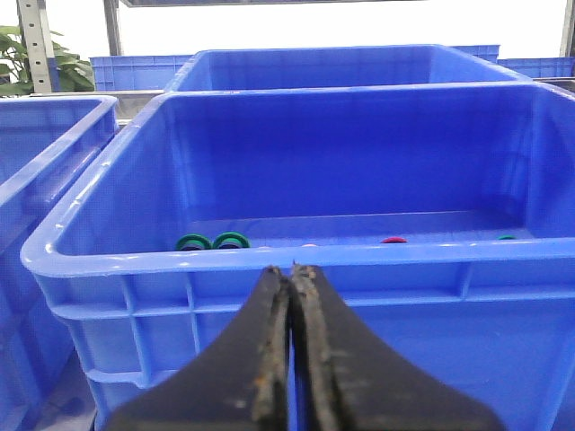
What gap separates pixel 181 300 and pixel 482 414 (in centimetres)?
17.9

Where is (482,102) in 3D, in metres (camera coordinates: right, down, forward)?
(0.215, -0.103, 0.492)

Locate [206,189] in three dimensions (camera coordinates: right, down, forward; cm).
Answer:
(-9.9, -0.7, 53.1)

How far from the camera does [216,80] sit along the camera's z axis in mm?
810

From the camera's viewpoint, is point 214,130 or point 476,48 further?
point 476,48

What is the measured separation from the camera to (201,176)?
0.523 m

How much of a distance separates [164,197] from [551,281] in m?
0.343

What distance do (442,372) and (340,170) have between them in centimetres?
30.6

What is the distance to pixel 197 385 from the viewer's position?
6.3cm

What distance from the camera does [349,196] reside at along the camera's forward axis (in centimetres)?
54.1

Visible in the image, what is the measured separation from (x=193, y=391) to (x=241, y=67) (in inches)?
30.99

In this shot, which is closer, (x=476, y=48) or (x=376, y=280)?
(x=376, y=280)

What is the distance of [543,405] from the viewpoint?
0.265 m

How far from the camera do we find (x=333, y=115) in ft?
1.621

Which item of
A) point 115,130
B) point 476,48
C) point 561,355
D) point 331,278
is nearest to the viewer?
point 331,278

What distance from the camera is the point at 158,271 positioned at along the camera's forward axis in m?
0.201

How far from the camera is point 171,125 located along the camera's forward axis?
0.477 meters

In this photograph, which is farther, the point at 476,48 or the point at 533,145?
the point at 476,48

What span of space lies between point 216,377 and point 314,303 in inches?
1.28

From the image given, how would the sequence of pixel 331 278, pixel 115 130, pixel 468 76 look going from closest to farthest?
pixel 331 278 → pixel 115 130 → pixel 468 76

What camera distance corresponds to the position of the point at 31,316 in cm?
29.6

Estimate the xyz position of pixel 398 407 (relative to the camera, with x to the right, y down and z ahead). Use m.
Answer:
(0.014, 0.027, 0.057)

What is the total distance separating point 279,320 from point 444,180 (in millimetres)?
484
